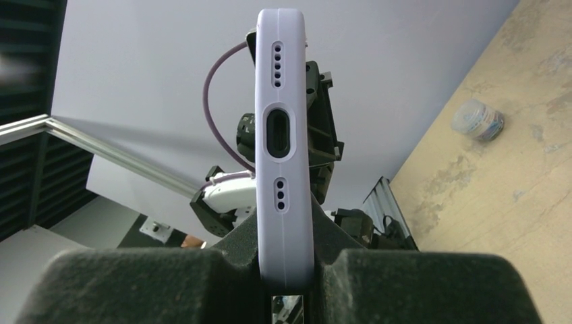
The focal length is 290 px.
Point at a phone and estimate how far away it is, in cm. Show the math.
Pixel: (280, 126)
Edges: (255, 152), (307, 150)
Size in the image = √((307 − 255)² + (152 − 150)²) = 52 px
Real size ≈ 1.4 cm
Distance = focal length × real size / size in the image = 290 × 1.4 / 52 = 7.8 cm
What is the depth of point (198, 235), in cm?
115.1
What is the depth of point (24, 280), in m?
2.519
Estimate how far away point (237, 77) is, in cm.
72.4
